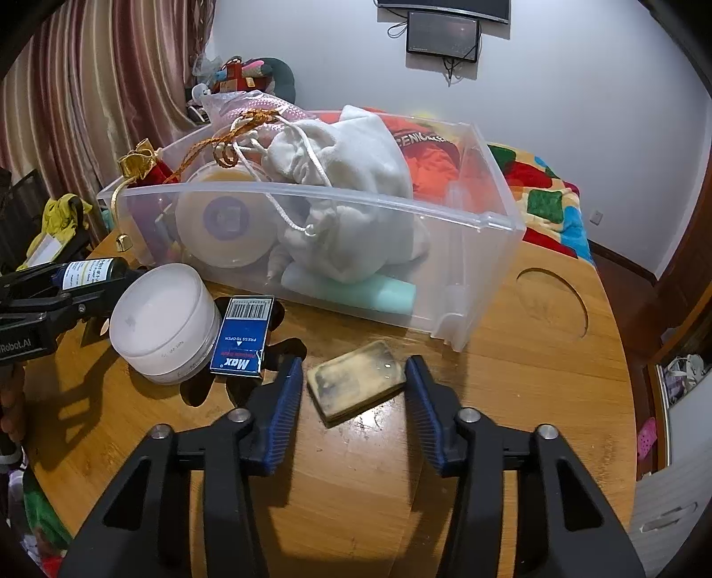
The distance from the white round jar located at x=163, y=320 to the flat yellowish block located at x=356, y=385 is 0.095 meters.
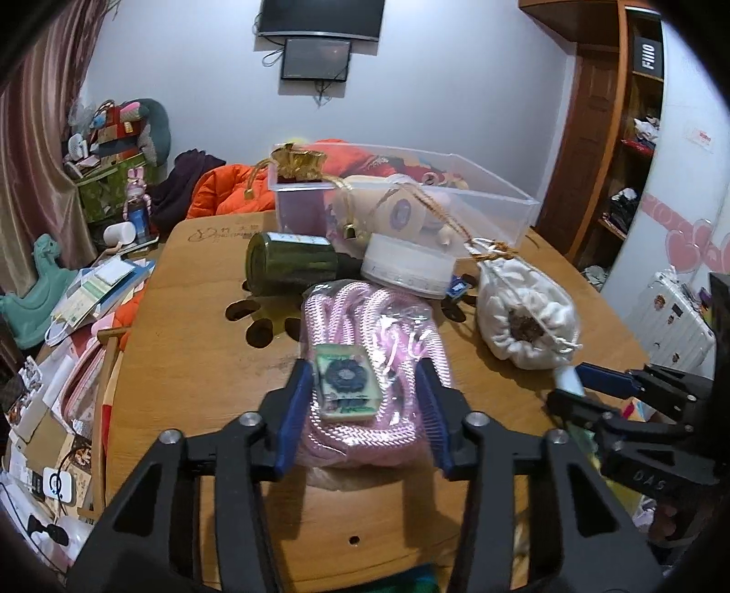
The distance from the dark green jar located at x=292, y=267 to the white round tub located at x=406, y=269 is 0.070 meters.
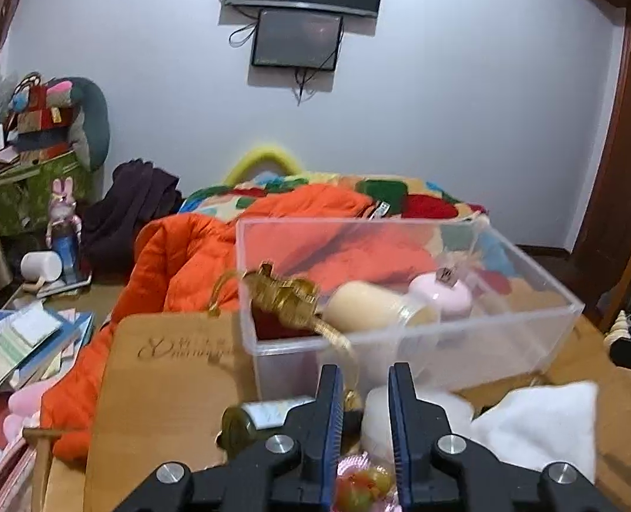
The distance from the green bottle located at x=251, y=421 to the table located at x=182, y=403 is 0.091 meters.
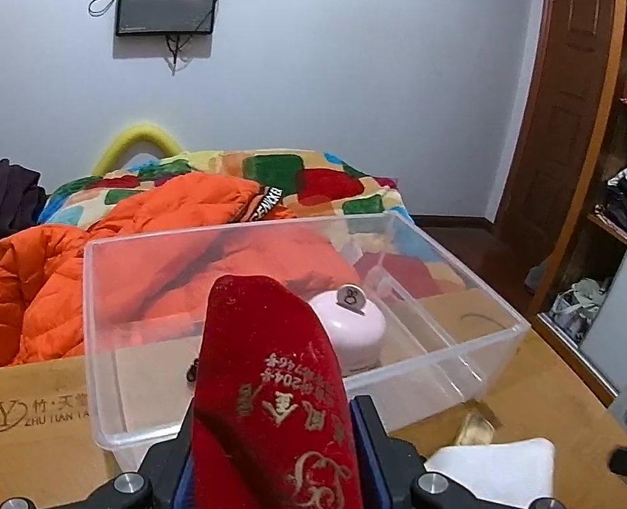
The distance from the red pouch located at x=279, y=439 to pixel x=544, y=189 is 2.482 meters.
